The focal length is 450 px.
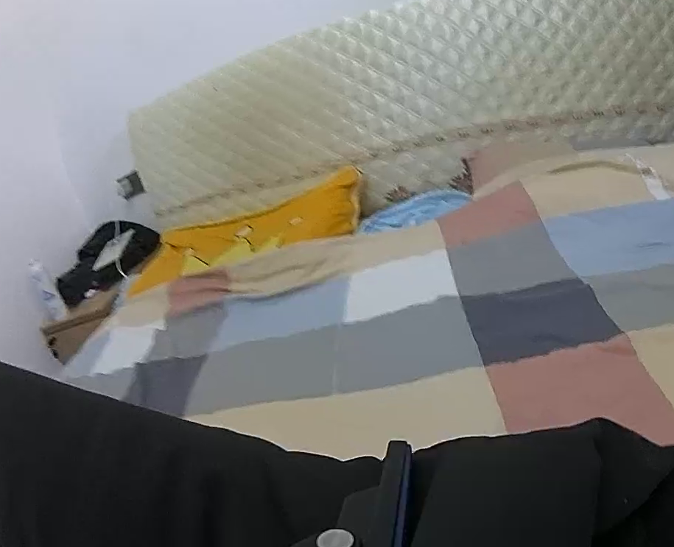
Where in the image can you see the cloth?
[68,483]

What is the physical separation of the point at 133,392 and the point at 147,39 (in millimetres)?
1089

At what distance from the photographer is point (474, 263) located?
0.717m

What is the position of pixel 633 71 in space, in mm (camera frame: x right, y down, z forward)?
(652, -511, 824)

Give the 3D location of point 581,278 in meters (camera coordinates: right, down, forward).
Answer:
(0.350, -0.001, 0.589)

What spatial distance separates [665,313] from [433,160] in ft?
2.365

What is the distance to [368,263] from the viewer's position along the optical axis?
33.49 inches

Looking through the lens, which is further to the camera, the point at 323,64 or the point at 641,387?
the point at 323,64

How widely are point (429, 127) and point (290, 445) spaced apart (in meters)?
0.827

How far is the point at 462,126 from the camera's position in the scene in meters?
1.030

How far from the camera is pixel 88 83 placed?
1.347 metres

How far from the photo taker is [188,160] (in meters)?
1.271

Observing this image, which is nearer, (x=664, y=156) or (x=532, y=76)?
(x=664, y=156)

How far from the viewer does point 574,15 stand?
0.823 meters

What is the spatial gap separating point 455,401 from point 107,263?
133.1cm

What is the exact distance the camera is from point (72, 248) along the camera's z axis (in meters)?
1.574

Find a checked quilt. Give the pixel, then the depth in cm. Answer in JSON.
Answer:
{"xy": [584, 312], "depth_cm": 52.6}

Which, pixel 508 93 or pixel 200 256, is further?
pixel 200 256

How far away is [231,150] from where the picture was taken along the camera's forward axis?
1222mm
